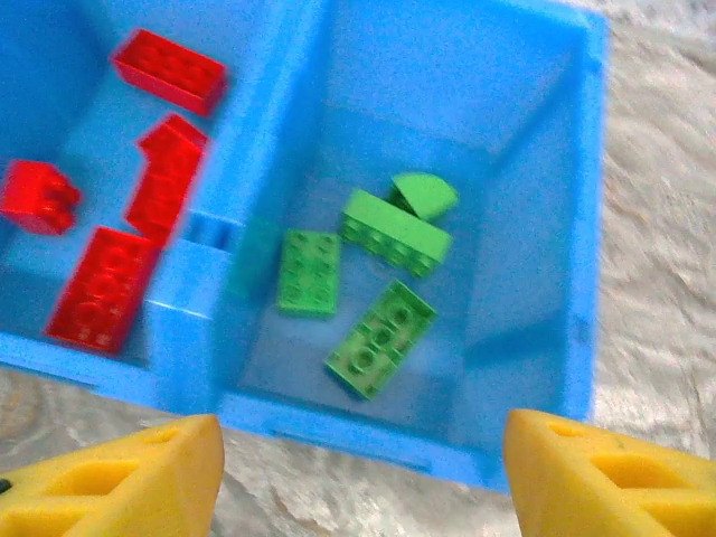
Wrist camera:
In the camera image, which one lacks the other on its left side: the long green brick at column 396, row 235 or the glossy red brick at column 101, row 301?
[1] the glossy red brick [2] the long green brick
1
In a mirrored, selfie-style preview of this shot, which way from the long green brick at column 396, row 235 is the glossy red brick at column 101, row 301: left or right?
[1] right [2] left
1
